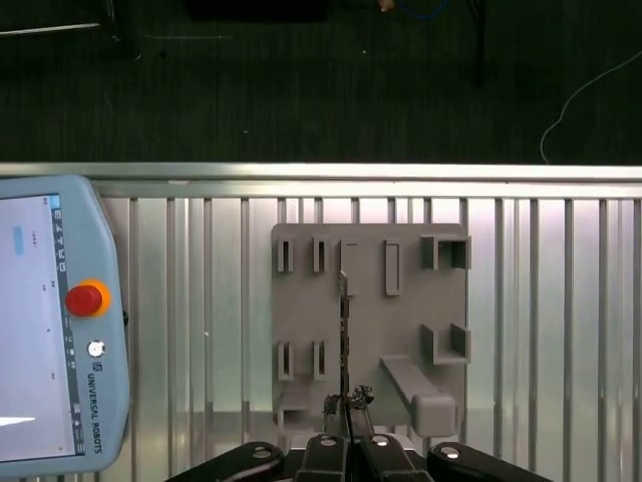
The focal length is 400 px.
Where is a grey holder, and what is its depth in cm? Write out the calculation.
Position in the image: (404, 268)
Edges: (273, 330), (466, 330)
Size in pixels = 466 - 273 = 193 px
Real size ≈ 19.8 cm
Depth = focal length · real size / size in pixels = 400 · 19.8 / 193 = 41.0 cm
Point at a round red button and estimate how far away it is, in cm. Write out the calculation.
Position in the image: (83, 300)
Edges: (84, 285), (84, 315)
Size in pixels = 315 - 285 = 30 px
Real size ≈ 2.8 cm
Depth = focal length · real size / size in pixels = 400 · 2.8 / 30 = 37.3 cm
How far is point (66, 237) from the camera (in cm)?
38.4
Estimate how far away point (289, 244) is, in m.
0.399
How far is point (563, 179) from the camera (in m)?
0.437
